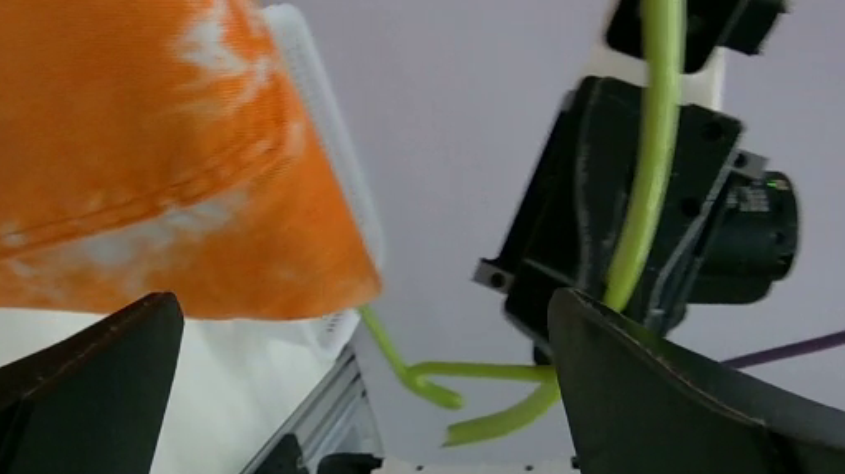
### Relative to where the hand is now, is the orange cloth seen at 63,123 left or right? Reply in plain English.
The answer is left.

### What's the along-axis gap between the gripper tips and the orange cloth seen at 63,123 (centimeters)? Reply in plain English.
About 4.0 cm, forward only.

